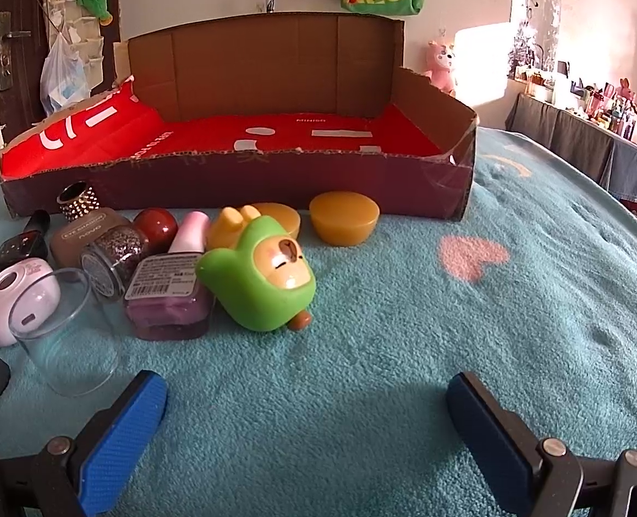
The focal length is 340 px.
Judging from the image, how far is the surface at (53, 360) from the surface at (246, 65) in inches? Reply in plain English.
Straight line: 15.5 in.
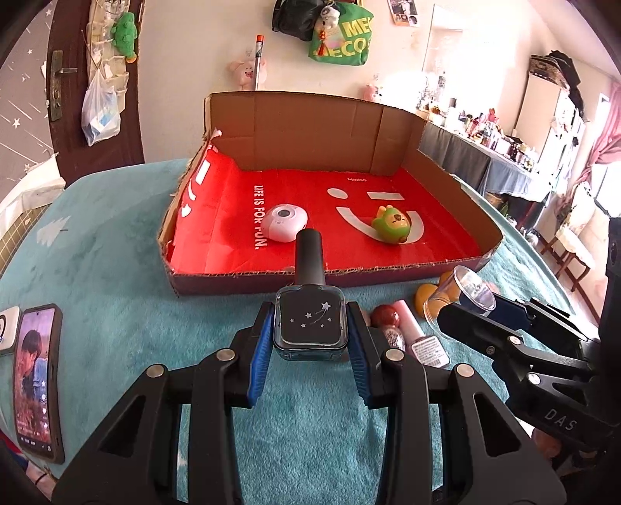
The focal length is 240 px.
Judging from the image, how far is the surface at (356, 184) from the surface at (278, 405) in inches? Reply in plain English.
Straight line: 14.0 in.
